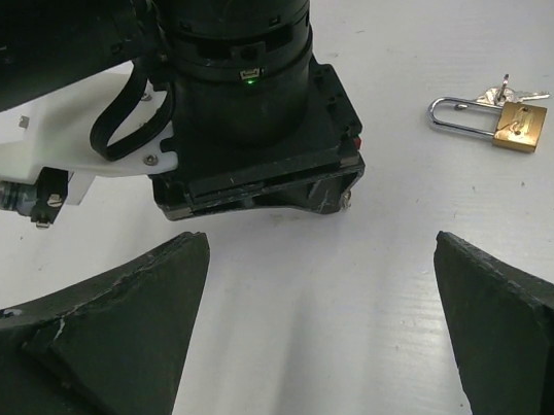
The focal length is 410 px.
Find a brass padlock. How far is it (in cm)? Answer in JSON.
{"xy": [520, 123], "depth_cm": 25.6}
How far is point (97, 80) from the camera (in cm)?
16.6
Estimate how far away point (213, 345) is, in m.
0.269
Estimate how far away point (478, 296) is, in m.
0.107
